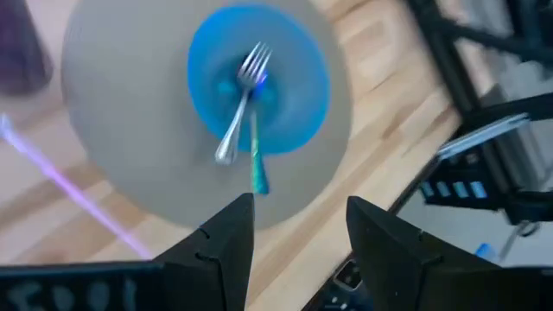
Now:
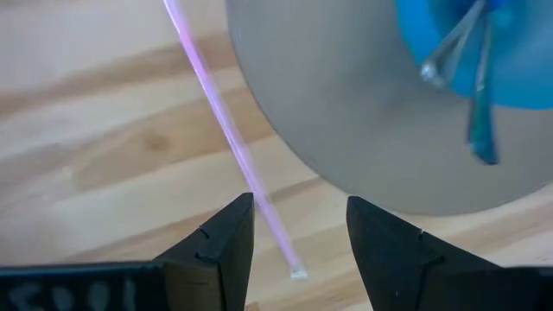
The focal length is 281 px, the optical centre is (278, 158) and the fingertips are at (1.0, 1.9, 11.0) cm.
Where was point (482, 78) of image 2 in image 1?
[255, 146]
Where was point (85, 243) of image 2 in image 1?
out of view
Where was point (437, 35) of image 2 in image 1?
[223, 128]
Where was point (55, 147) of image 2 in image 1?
out of view
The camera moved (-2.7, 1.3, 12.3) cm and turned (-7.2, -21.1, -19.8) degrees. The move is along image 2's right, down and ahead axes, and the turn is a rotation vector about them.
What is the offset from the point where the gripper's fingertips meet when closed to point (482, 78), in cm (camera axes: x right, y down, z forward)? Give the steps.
Same point in image 1: (255, 146)
Lens distortion: small
Corrected for the turn = (255, 146) rotated by (7.2, 21.1, 19.8) degrees = (372, 120)
Parallax in x = 372 − 482 = -110 px
Pixels from centre = 372 − 278 = 94 px
Depth = (focal length × move right − pixels from centre × move ahead) ÷ parallax = (281 × (-2.7) − 94 × 12.3) ÷ (-110) = (-758.7 − 1156.2) ÷ (-110) = -1914.9 ÷ (-110) = 17.4 cm
Right of the camera ≈ 12.8 cm
Down from the camera ≈ -5.1 cm
Offset = (right, down, depth) − fingertips = (12.8, -5.1, 17.4) − (1.0, 1.9, 11.0) = (11.8, -7.0, 6.4) cm
Between the fingers? no
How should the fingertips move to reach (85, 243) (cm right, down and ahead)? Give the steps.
Same point in image 1: out of view, so can't triangulate
Depth by eye ≈ 22.9 cm
Right of the camera ≈ -16.0 cm
Down from the camera ≈ 7.0 cm
Offset = (right, down, depth) − fingertips = (-16.0, 7.0, 22.9) − (1.0, 1.9, 11.0) = (-17.0, 5.1, 11.9) cm
Between the fingers? no
